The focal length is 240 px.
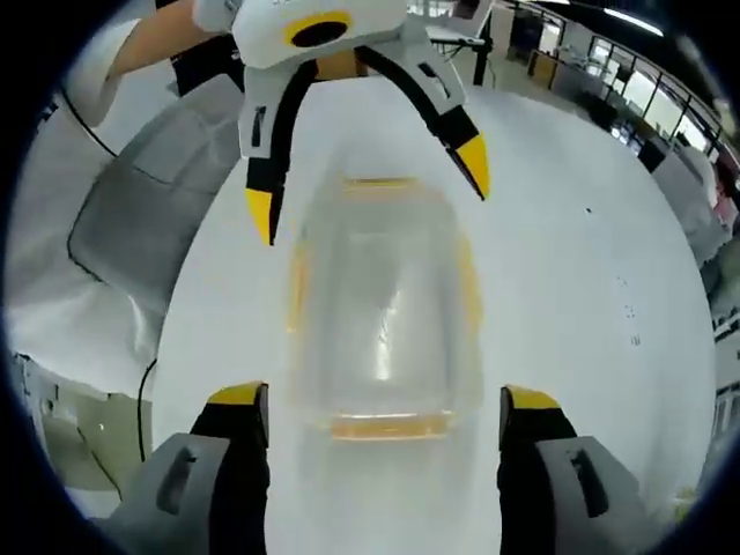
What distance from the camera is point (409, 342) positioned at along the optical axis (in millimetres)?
202

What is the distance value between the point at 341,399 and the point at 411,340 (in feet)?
0.251

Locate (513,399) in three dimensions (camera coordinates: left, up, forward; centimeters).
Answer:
(-5.7, -4.9, 8.2)

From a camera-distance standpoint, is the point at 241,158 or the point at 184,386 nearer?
the point at 184,386

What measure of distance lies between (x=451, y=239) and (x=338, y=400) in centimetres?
18.9

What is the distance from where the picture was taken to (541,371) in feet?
0.593

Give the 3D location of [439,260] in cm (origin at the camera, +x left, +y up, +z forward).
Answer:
(-6.1, 2.0, 23.5)

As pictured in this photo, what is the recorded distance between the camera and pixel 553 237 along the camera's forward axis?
0.246 m

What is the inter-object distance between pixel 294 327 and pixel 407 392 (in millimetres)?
114

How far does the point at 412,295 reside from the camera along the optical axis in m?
0.220

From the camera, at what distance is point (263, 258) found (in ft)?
0.803

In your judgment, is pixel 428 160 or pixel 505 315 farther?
pixel 428 160

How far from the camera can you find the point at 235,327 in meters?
0.211

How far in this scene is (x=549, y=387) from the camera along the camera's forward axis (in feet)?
0.567

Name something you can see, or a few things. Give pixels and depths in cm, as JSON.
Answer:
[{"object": "container", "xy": [382, 312], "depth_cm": 21.4}]

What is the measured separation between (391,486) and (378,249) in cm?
22.1

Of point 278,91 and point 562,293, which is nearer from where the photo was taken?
point 278,91

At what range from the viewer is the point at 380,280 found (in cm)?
22.8
